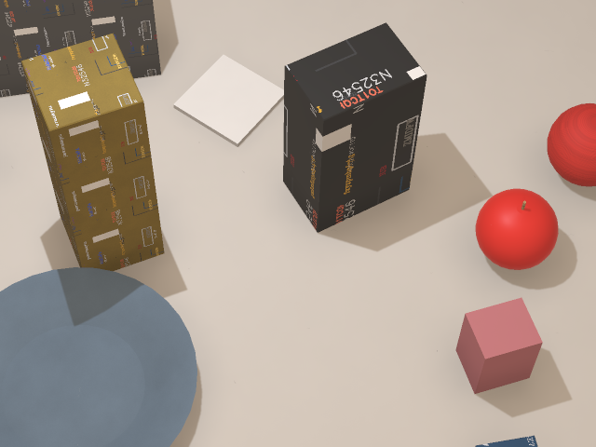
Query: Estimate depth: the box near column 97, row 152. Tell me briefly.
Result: 98.4 centimeters, roughly.
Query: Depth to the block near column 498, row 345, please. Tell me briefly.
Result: Estimated at 102.5 centimeters.
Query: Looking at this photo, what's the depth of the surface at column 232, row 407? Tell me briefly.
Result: That's 106.3 centimeters.
